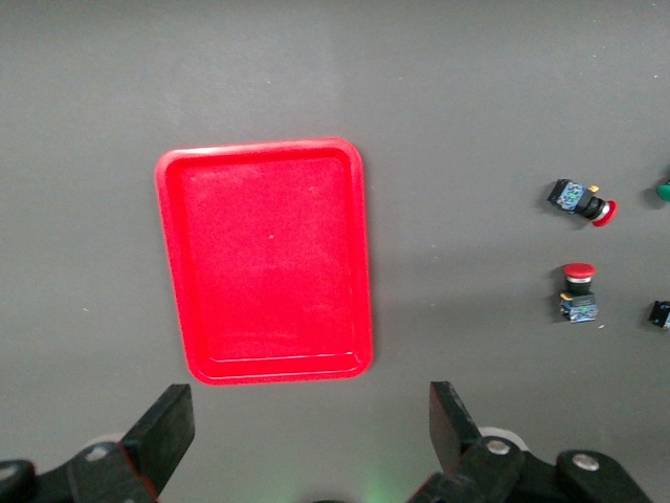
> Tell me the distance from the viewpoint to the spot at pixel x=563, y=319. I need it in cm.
It's about 59 cm away.
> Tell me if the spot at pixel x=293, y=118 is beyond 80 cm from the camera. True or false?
False.
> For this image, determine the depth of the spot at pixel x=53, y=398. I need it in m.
Around 0.62 m.
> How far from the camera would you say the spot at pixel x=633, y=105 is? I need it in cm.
Around 52 cm.
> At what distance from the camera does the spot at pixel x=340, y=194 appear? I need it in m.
Somewhere near 0.54 m.
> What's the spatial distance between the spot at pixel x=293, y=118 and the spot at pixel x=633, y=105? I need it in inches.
roughly 17 in
